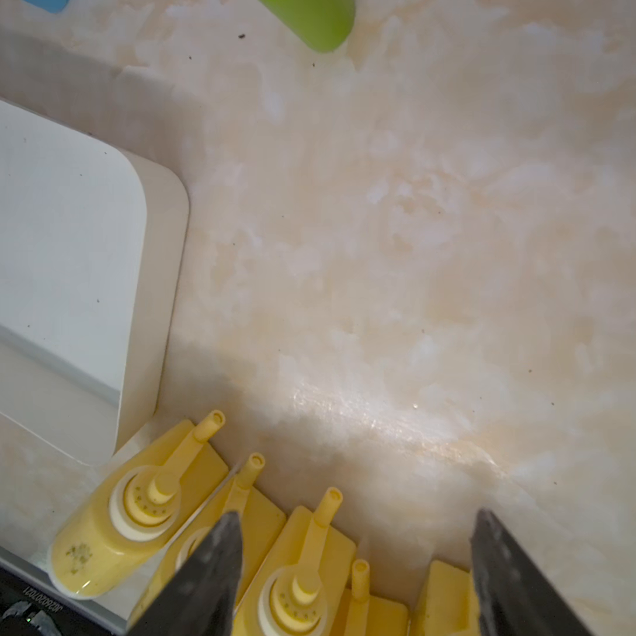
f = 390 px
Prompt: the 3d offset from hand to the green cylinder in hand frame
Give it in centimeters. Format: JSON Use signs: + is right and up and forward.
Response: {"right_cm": -1.9, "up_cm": 12.2, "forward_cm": 13.0}

